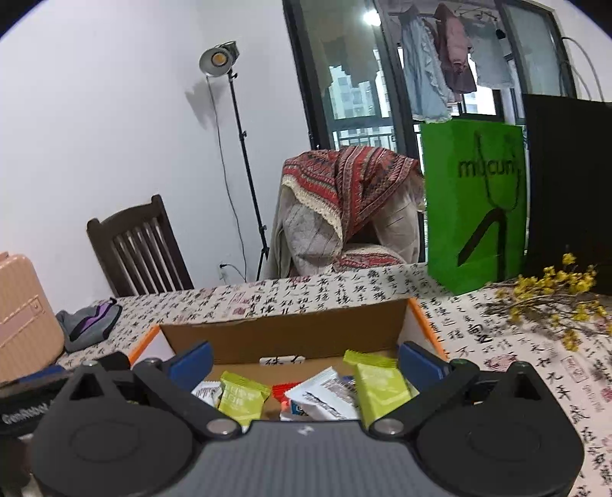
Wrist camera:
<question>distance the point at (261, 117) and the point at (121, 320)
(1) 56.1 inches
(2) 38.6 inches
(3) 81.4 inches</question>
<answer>(1)</answer>
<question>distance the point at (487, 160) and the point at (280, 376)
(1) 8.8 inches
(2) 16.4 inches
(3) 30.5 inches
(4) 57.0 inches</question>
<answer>(2)</answer>
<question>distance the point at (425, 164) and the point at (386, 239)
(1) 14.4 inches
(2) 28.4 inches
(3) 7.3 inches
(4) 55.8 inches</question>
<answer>(2)</answer>
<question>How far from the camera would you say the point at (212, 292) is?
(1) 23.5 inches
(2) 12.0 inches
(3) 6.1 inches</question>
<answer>(1)</answer>
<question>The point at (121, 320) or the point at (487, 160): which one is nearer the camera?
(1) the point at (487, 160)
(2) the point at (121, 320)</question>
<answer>(1)</answer>
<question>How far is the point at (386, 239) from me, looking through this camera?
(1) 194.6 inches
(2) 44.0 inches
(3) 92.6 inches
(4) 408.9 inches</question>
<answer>(2)</answer>
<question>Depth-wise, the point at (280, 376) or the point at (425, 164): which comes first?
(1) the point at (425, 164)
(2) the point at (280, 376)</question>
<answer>(2)</answer>
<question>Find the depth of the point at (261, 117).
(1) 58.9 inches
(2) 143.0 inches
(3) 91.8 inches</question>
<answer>(1)</answer>
